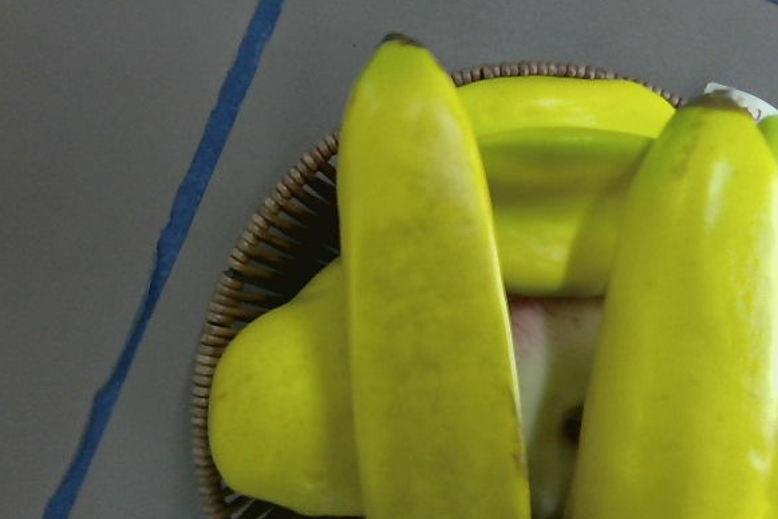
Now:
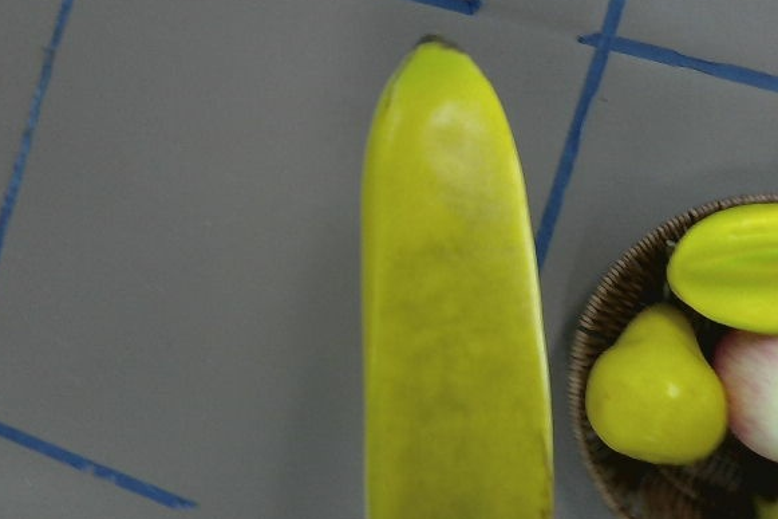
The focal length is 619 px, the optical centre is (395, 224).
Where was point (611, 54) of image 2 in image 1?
out of view
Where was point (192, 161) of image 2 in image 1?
out of view
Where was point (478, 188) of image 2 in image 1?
moved
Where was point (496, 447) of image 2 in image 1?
moved
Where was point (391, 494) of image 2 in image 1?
moved
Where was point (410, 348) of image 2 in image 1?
moved
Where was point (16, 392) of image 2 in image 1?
out of view
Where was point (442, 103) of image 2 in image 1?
moved
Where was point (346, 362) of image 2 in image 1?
out of view
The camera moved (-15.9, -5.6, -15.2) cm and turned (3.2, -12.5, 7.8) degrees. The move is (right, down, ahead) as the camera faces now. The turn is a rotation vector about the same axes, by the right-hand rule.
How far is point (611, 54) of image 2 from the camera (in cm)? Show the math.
Match in image 1: out of view, so can't triangulate
Depth by eye ≈ 41.6 cm
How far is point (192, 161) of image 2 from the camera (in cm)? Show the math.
Match in image 1: out of view, so can't triangulate
Depth by eye ≈ 47.4 cm
